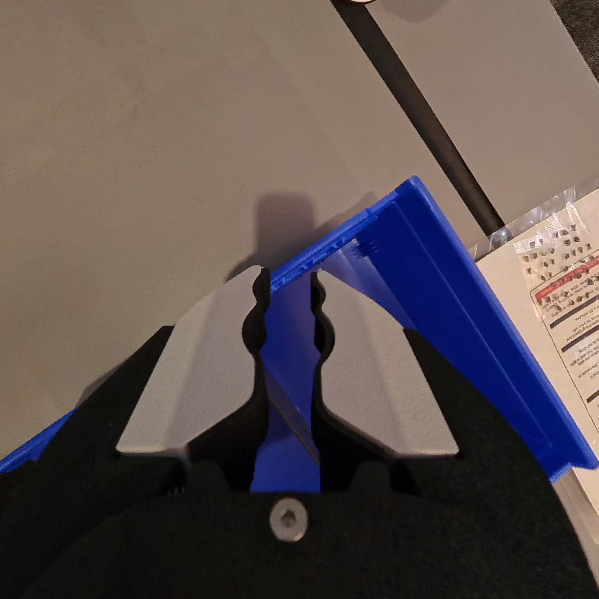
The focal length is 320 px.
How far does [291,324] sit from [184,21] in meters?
0.262

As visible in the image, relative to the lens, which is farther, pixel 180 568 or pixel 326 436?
pixel 326 436

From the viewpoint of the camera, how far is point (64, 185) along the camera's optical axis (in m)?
0.245

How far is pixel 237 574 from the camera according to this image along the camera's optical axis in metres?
0.043

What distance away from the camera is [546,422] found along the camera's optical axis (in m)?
0.211

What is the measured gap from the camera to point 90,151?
24.7cm

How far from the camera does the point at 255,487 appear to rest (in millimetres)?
273

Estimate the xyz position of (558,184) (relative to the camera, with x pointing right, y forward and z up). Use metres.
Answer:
(0.243, 0.307, 0.109)

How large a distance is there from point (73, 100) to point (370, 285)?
0.281 metres

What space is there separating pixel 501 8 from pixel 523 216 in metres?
0.189

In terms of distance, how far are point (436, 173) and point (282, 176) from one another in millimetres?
139

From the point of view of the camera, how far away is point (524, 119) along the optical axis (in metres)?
0.300

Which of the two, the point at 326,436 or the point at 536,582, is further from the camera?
the point at 326,436

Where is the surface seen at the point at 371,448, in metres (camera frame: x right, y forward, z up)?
(0.014, 0.064, -0.030)

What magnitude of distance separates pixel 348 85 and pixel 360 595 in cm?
32.5

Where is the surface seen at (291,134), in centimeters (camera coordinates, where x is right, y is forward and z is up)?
(-0.8, 26.9, 14.0)

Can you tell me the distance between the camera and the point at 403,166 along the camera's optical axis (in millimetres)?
284

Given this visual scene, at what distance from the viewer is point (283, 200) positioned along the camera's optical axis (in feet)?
0.887

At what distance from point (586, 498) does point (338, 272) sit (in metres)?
0.327

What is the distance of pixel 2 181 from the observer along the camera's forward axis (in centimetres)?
23.9
